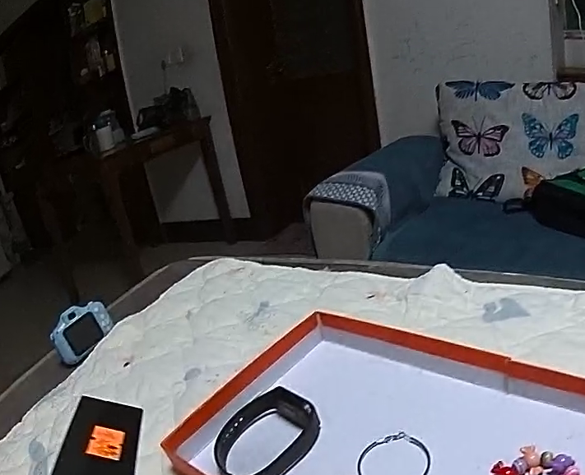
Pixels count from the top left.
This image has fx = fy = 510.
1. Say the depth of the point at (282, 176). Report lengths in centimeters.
279.9
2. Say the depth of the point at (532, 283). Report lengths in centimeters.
50.4
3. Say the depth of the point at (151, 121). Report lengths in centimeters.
261.9
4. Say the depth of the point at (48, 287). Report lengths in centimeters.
340.5
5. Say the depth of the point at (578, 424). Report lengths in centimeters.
28.5
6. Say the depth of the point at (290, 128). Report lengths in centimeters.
267.3
